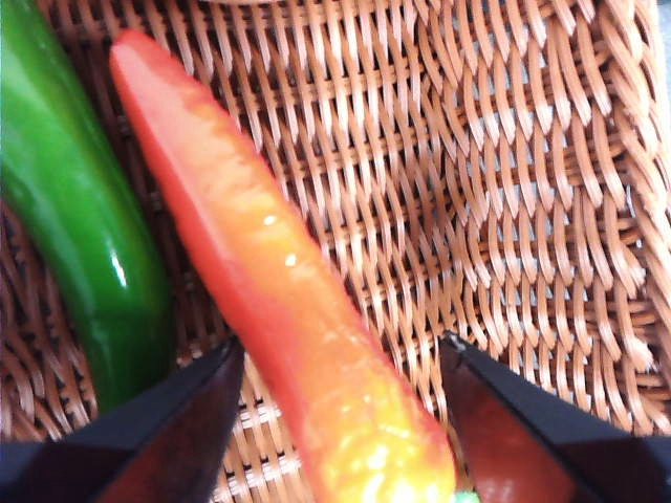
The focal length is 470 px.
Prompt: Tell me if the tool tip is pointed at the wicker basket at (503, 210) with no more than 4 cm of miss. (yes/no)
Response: No

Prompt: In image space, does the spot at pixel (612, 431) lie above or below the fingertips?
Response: Below

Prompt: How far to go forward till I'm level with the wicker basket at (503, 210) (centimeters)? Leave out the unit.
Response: 3.8

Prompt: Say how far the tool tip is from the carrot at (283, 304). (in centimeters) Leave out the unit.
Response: 2.4

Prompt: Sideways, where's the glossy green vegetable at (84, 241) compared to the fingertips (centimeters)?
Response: 5.8 to the left

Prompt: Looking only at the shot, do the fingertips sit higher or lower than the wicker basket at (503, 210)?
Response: Lower

